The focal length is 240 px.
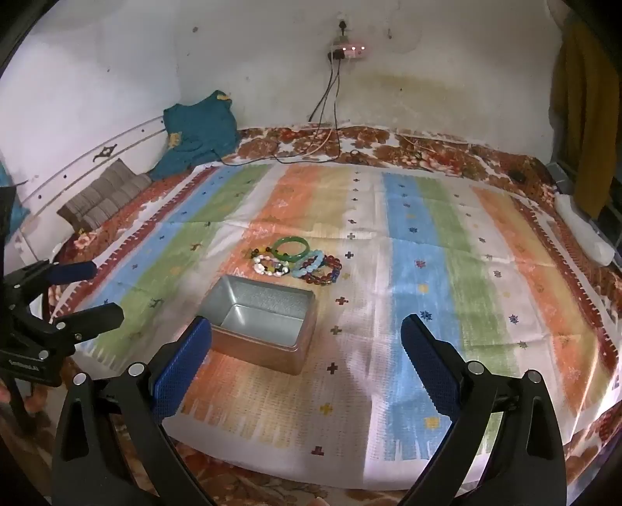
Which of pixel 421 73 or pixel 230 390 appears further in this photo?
pixel 421 73

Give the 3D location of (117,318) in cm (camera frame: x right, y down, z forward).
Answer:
(-12.7, 4.2, 11.5)

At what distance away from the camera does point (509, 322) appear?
303 millimetres

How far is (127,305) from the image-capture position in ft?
1.17

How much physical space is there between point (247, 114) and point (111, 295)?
3.639 feet

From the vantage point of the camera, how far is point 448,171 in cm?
78.1

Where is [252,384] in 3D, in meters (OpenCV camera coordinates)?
(-0.073, 0.165, 0.266)

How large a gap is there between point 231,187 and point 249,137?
491 millimetres

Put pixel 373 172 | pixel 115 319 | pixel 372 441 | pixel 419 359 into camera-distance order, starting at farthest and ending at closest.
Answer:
pixel 373 172 > pixel 372 441 > pixel 115 319 > pixel 419 359

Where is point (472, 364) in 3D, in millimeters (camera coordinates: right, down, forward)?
(59, 40, 65)

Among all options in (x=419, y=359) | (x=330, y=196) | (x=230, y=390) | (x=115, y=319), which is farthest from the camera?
(x=330, y=196)

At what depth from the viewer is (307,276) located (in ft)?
1.36

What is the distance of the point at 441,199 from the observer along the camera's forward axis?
2.053 feet

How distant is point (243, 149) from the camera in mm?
973

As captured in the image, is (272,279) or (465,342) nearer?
(465,342)

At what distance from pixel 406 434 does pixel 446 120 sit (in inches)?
46.65

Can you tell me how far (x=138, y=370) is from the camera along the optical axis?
0.202ft

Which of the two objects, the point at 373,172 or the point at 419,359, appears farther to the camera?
the point at 373,172

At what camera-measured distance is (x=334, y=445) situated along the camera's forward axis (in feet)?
0.64

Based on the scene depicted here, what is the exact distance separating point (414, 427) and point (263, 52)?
4.601 ft

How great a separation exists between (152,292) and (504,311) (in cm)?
66.2

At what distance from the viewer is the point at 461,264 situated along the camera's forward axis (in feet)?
1.38

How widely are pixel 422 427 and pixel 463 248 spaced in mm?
393
